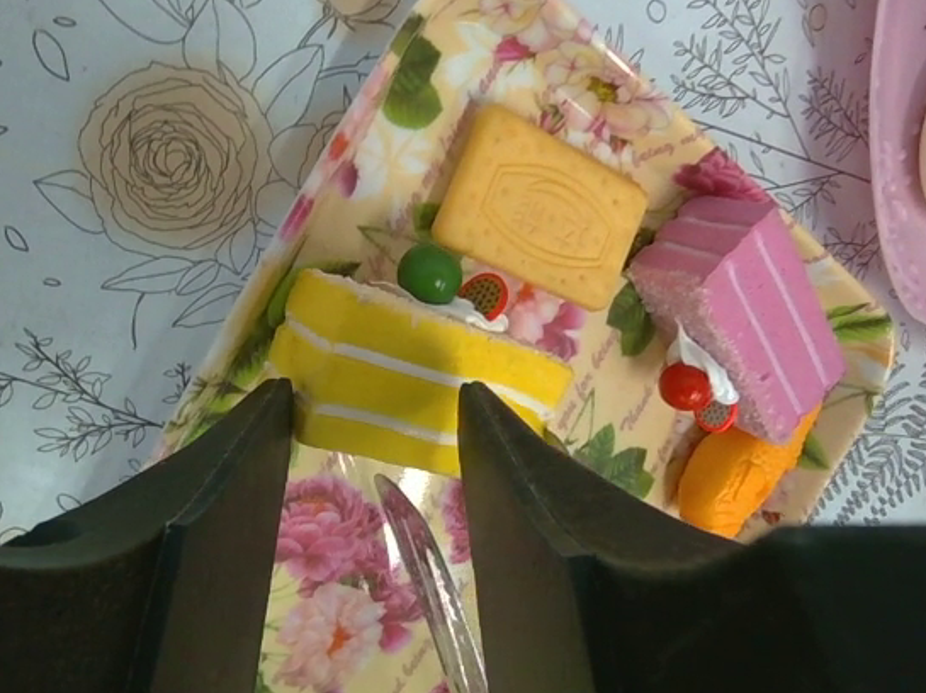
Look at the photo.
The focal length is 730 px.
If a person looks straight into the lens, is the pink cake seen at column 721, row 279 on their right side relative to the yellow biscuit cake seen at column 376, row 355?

no

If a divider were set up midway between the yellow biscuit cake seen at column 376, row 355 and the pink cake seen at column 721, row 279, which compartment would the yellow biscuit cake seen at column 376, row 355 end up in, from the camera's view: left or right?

left

